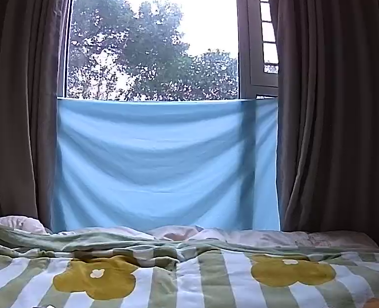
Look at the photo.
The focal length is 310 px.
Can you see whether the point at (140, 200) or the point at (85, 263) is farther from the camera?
point at (140, 200)
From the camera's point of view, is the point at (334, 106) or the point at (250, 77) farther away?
point at (250, 77)
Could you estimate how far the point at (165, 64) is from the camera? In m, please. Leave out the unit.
1.40
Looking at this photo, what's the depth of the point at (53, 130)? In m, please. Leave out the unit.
1.25
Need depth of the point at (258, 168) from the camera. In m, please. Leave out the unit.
1.41
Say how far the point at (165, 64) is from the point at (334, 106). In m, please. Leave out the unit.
0.77
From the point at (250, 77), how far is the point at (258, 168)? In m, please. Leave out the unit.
0.43
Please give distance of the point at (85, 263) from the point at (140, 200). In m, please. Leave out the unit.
0.53
